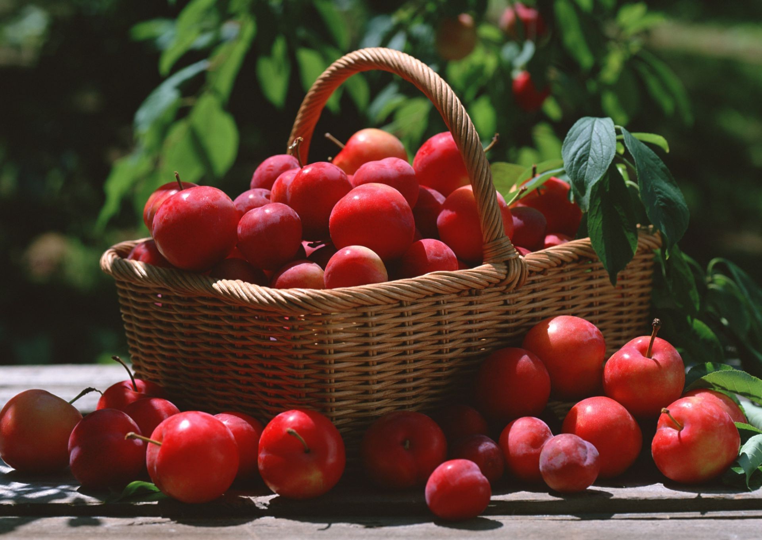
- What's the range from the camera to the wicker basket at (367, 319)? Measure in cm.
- 62 centimetres.
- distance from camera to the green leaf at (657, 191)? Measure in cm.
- I'd estimate 68 centimetres.
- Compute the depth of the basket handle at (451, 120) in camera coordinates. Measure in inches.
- Around 26 inches.
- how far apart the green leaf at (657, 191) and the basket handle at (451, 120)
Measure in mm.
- That's roughly 137 millimetres.
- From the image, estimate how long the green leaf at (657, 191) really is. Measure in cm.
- Best guess, 8 centimetres.
